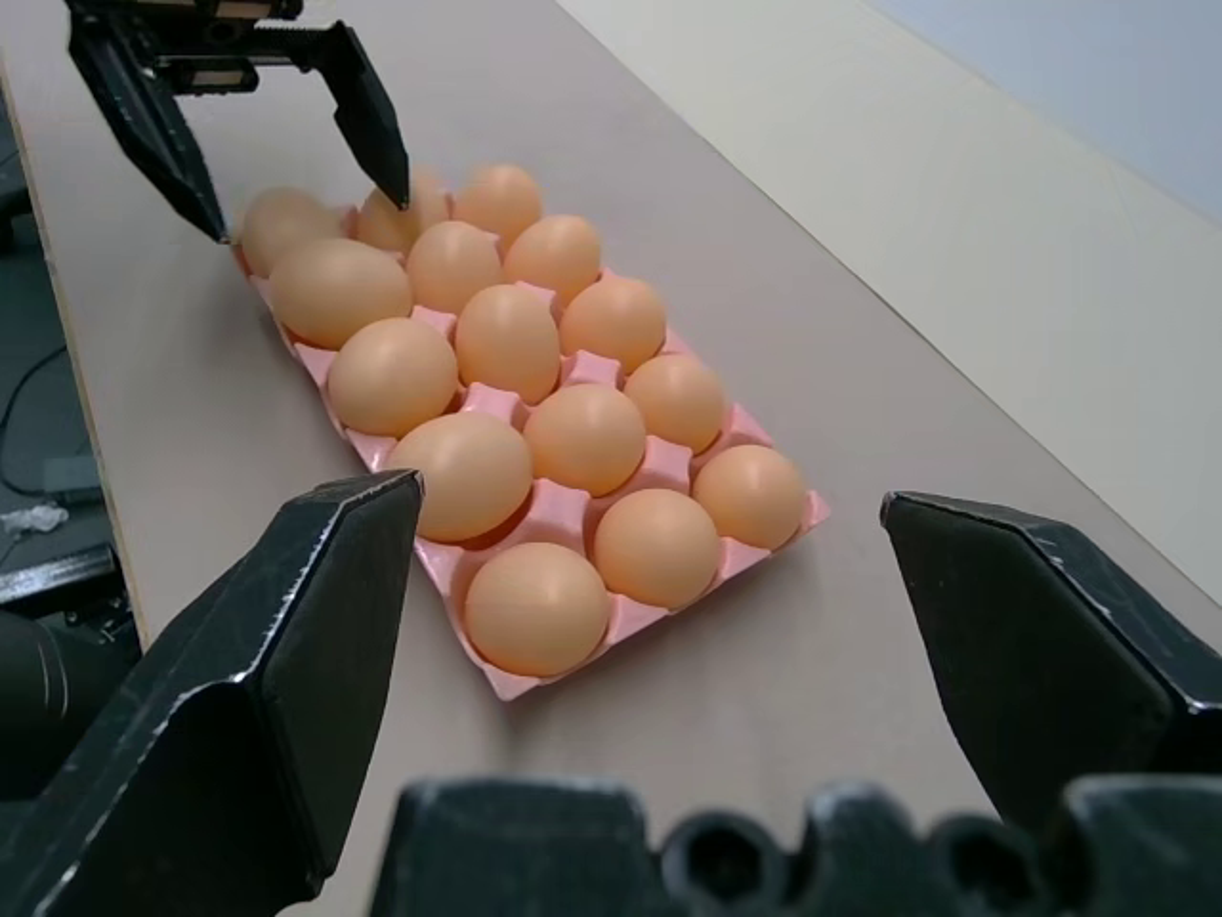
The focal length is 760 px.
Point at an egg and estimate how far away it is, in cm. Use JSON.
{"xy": [537, 610], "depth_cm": 21.1}
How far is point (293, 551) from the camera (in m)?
0.068
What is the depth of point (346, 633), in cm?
7.2
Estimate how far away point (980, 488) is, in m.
0.328
